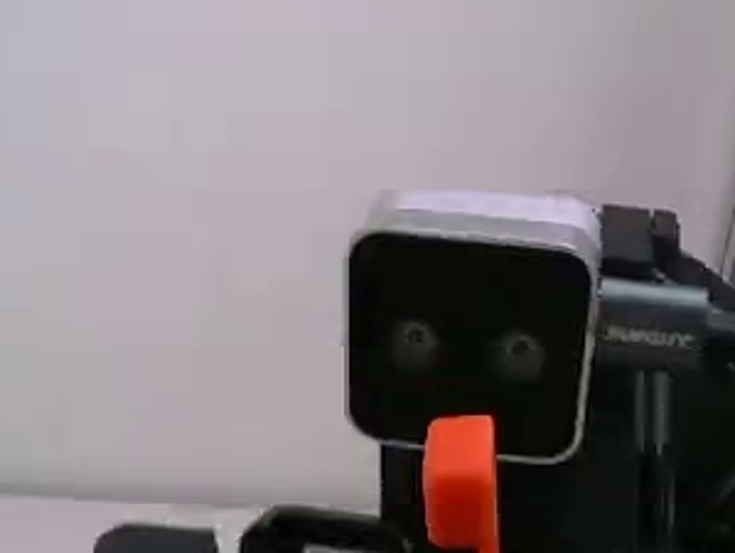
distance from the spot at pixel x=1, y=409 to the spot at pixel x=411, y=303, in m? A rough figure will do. 0.89 metres.
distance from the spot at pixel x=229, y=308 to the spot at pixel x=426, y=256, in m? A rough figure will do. 0.78 metres.
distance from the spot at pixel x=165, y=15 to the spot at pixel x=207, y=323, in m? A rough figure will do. 0.28 metres.
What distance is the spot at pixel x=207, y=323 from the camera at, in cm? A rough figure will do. 92 centimetres.
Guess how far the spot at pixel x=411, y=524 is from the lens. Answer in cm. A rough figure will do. 18 centimetres.
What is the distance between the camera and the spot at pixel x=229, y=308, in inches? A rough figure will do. 36 inches.
